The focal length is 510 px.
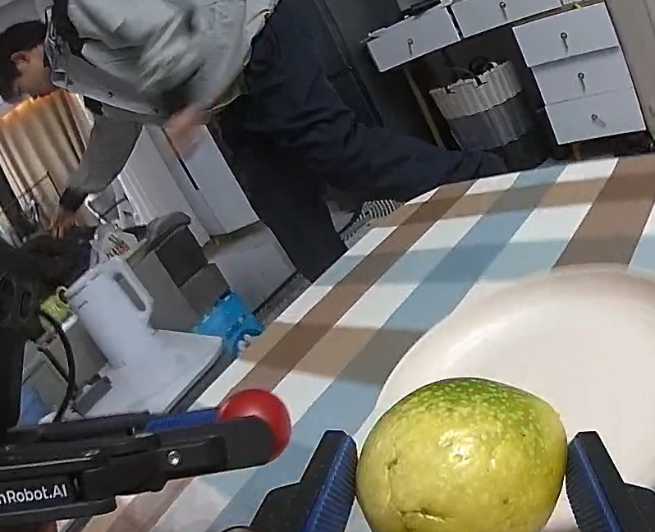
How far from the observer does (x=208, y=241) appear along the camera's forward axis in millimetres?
3952

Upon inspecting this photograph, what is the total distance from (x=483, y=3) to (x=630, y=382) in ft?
5.947

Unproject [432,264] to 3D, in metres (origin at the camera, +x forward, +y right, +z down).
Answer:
(0.526, 0.110, -0.002)

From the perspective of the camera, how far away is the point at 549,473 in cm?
10.4

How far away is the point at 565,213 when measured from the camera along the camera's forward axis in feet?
1.565

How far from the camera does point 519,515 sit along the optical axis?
0.324ft

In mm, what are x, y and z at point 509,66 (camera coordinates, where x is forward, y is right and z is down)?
(1825, 683, -821)

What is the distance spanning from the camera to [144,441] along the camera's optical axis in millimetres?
193

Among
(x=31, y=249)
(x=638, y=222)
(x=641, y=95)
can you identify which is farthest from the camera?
(x=31, y=249)

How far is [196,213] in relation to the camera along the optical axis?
3916 mm

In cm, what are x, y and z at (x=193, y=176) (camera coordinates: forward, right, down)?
(367.6, -103.1, -67.0)

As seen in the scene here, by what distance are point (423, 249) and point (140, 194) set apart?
3.539 metres

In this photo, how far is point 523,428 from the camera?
0.108 m

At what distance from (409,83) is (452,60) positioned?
286 millimetres

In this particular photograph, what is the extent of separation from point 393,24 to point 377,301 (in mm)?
1869

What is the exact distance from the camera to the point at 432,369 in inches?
13.27

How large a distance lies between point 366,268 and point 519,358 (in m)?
0.304

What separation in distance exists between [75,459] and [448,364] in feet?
0.821

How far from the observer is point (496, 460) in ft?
0.336

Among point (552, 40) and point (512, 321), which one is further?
point (552, 40)

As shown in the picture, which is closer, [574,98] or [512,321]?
[512,321]

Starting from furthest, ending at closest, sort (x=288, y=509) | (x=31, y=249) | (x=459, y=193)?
(x=31, y=249), (x=459, y=193), (x=288, y=509)

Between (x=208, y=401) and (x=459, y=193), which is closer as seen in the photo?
(x=208, y=401)
